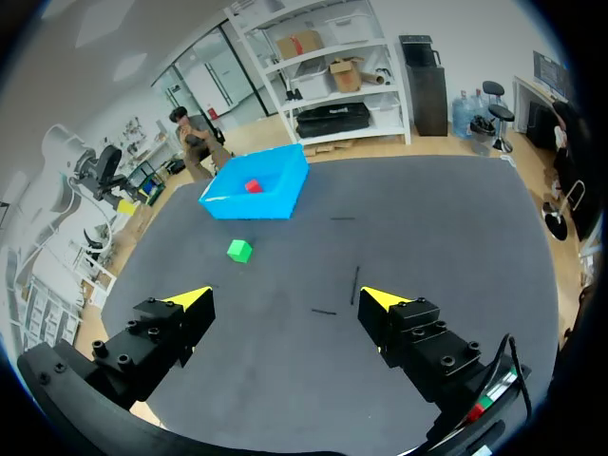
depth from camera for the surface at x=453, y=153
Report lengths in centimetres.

120.9 cm

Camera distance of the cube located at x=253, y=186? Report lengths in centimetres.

45.8 cm

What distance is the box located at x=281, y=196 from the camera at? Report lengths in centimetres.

36.1 cm

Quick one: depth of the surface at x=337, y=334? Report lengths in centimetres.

22.2 cm

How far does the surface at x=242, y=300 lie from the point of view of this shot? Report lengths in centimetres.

31.1 cm

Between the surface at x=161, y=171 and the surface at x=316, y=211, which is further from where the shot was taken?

The surface at x=161, y=171

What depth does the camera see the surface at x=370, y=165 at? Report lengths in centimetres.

40.8 cm

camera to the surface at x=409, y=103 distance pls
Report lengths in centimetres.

155.4 cm

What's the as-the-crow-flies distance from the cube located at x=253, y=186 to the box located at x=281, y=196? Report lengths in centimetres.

12.6 cm

